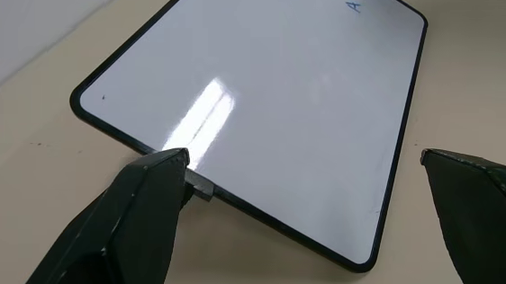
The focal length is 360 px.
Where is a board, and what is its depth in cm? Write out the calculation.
Position in the image: (258, 83)
Edges: (160, 10), (400, 146)
Apparent size = √((400 − 160)² + (146 − 10)²) = 276 px
Real size ≈ 20.2 cm
Depth = focal length × real size ÷ apparent size = 360 × 20.2 ÷ 276 = 26.3 cm
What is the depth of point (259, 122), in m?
0.235
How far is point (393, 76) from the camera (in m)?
0.304
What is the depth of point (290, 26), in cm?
29.0
